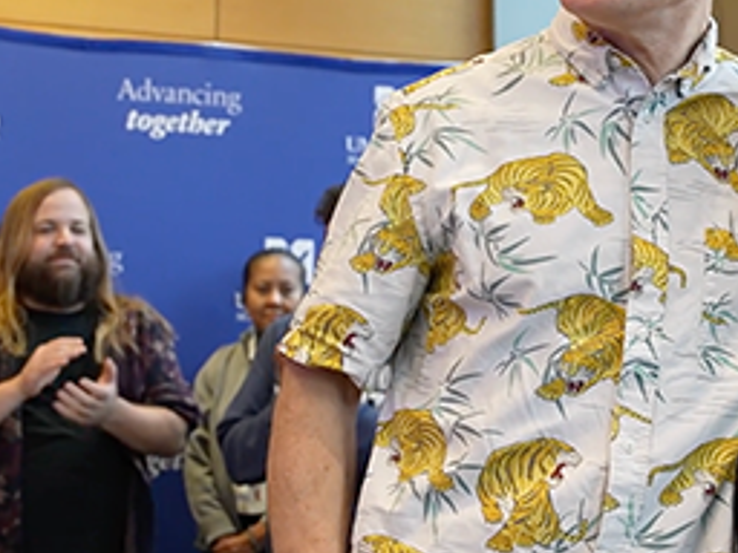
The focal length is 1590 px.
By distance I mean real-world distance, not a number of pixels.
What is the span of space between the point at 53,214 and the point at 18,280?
177mm

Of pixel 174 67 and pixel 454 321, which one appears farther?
pixel 174 67

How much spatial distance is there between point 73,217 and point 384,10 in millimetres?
2057

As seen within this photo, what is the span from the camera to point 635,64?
1.52 meters

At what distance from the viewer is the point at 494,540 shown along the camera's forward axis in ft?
4.58

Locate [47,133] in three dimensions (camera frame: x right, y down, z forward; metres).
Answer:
(-0.96, -0.43, 4.89)

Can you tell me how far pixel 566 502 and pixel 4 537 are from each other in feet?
8.17

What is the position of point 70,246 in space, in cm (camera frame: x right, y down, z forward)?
(-71, -7, 387)

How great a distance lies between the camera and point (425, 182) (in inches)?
58.2

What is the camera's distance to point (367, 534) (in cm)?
145

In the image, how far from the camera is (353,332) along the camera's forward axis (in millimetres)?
1466

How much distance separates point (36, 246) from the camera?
3880 mm

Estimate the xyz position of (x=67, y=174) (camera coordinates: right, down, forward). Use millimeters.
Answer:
(-900, -310, 4879)

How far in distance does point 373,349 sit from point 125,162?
3548mm

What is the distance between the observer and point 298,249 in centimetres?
502

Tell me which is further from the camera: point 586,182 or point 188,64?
point 188,64

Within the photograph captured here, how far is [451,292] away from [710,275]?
243 millimetres

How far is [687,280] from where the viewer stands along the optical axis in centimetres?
145

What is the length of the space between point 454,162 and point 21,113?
3598 mm

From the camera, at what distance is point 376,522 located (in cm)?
144

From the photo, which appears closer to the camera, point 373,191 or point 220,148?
point 373,191
